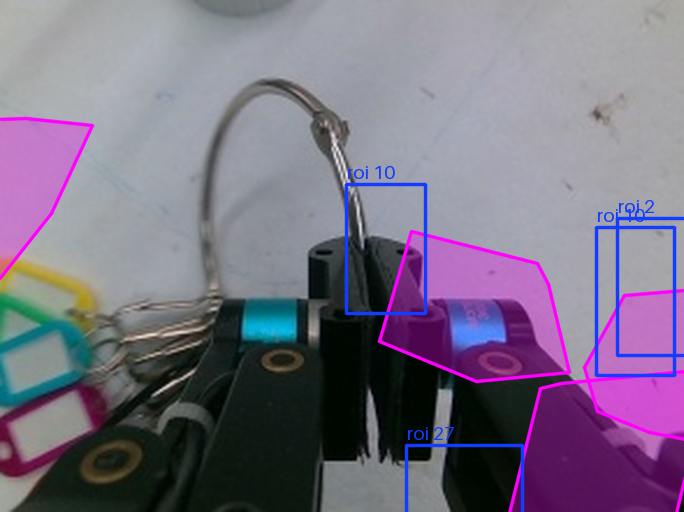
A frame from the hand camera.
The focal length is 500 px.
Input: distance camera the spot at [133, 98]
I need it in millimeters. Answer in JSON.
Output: {"answer_mm": 179}
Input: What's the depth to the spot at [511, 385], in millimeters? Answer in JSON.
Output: {"answer_mm": 68}
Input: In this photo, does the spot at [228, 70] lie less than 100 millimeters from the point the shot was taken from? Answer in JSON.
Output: {"answer": false}
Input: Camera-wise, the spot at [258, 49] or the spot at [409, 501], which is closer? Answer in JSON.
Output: {"answer": "spot at [409, 501]"}
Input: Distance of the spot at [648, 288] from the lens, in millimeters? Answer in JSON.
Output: {"answer_mm": 162}
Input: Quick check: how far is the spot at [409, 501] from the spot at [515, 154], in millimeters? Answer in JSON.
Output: {"answer_mm": 116}
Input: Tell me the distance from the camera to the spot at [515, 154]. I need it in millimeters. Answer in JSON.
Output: {"answer_mm": 171}
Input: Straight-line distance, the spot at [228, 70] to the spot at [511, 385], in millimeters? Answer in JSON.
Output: {"answer_mm": 154}
